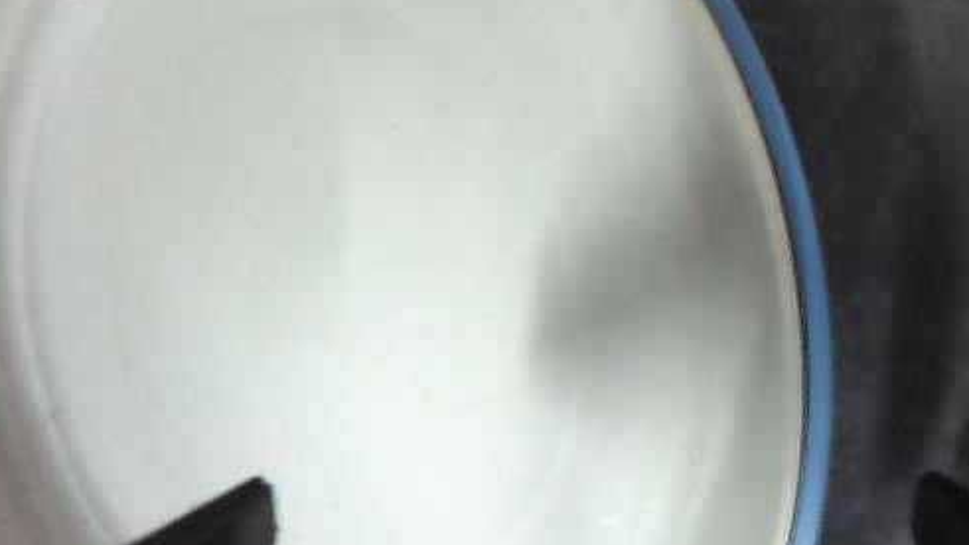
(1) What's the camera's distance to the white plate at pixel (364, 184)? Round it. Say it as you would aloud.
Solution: seventeen centimetres
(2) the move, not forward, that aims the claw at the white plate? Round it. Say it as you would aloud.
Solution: left: five centimetres and up: three centimetres
